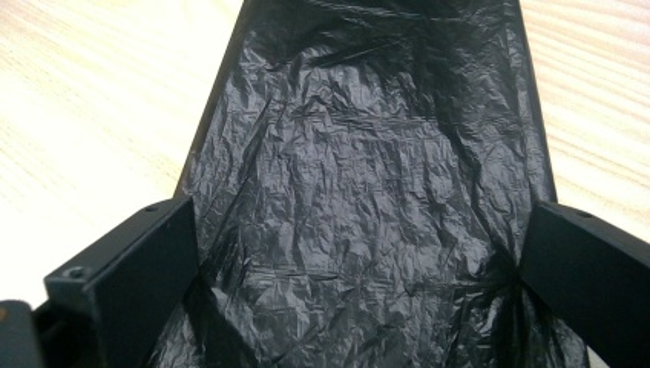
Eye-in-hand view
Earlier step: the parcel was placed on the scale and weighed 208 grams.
<question>Please verify whether the lens is less than 19 centimetres from the spot at 167,328. True or false?</question>
<answer>True</answer>
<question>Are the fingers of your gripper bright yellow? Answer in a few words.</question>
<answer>No, they're black.</answer>
<question>From where the camera sits, does the spot at 302,226 lie nearer than the spot at 16,123? True or false?</question>
<answer>True</answer>
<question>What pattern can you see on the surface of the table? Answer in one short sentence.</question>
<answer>The table has a light wood-grain pattern.</answer>
<question>What's the depth of the crinkled bag @ 368,190 in this frame? A rough figure will do. Write numbers in words.</question>
<answer>Nine centimetres</answer>
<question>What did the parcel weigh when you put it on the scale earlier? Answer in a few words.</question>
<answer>208 grams</answer>
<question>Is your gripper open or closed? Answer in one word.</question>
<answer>Open</answer>
<question>depth of the spot at 449,289
A rough figure will do. Write numbers in words.</question>
<answer>Eight centimetres</answer>
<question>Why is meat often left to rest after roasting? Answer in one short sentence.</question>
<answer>Resting helps the meat keep more of its juices when it's cut.</answer>
